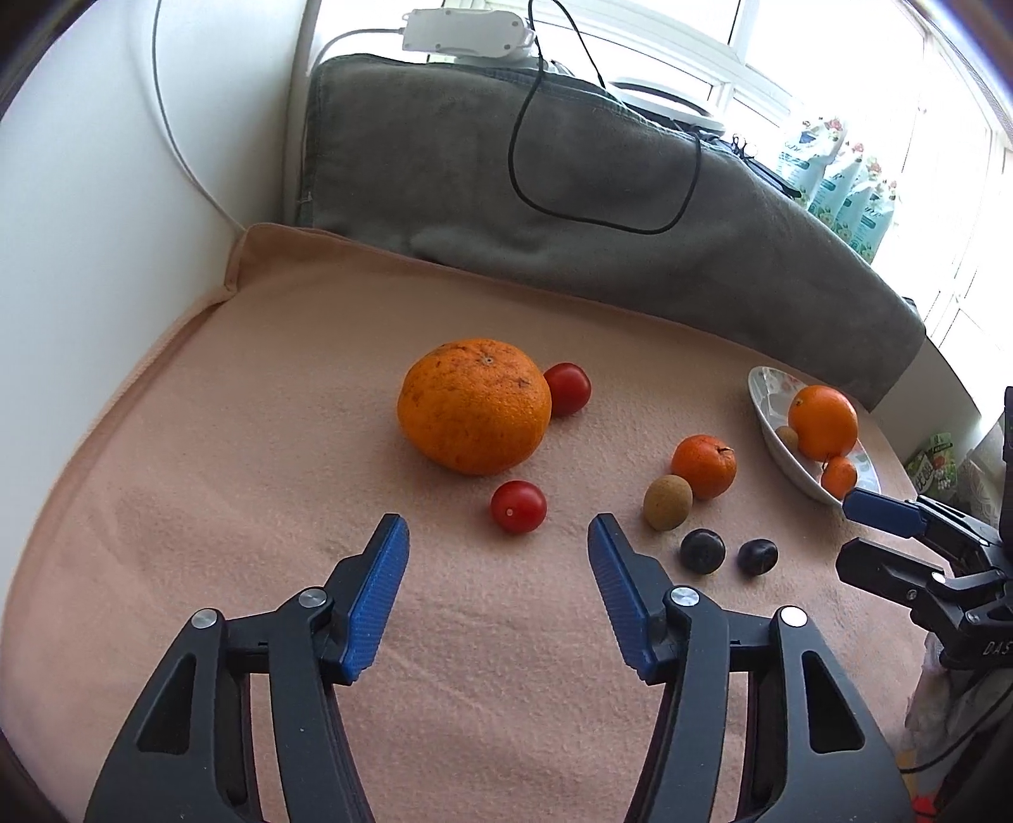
Q1. How is the mandarin positioned relative to the camera? Give its x, y, z in mm, where the axes are x right, y down, z forward.
A1. (115, 25, 197)

Q2. Give me the signed offset of the brownish longan from the camera along each of the axes x right, y down, z forward, in mm.
A2. (83, 41, 177)

